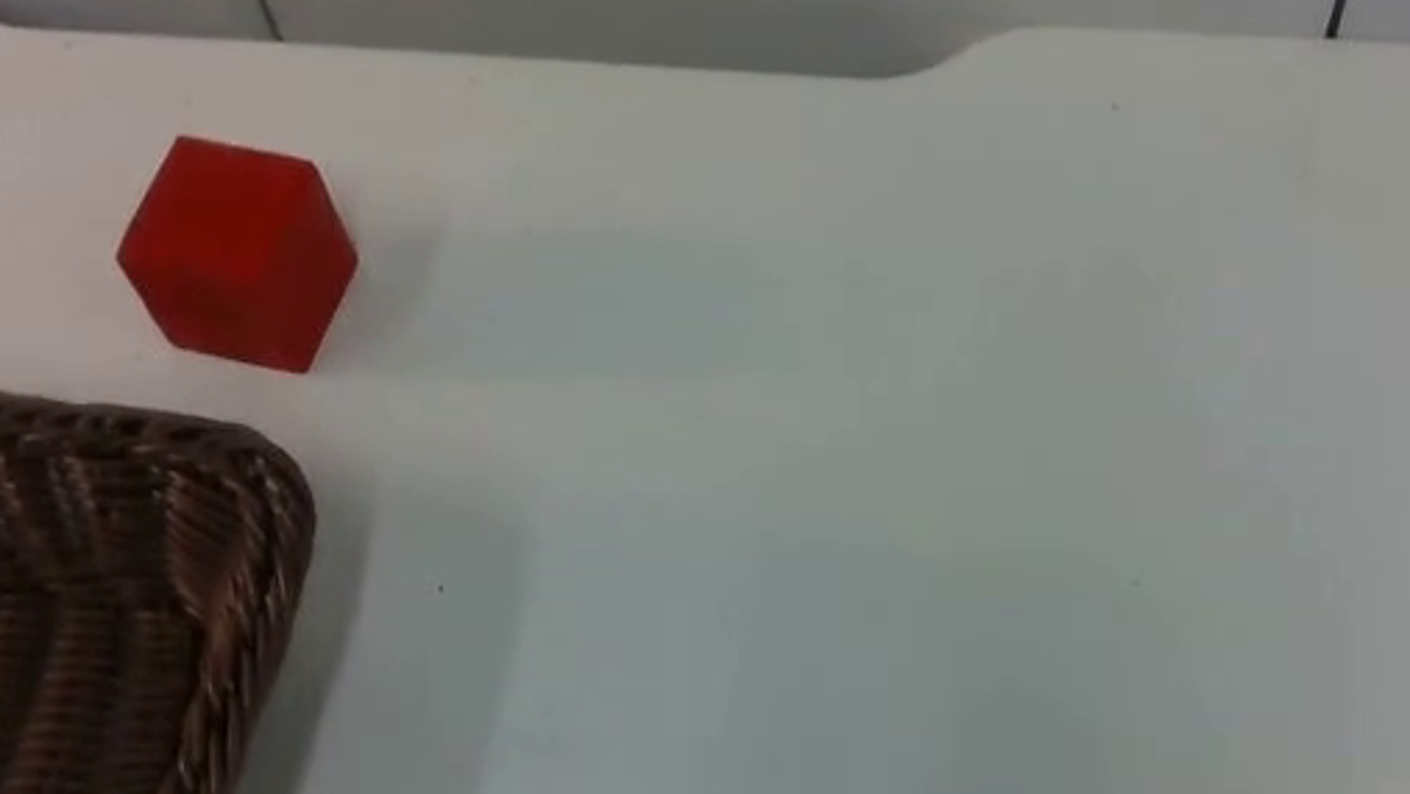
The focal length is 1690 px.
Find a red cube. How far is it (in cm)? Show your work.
Location: (238, 260)
Opposite edges: (129, 227), (349, 278)
Size in the image = √((349 − 129)² + (278 − 227)²) = 226 px
Real size ≈ 6.9 cm
Distance = focal length × real size ÷ size in the image = 1690 × 6.9 ÷ 226 = 51.6 cm
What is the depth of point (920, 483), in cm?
53.1
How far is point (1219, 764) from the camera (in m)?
0.48
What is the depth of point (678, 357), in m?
0.56
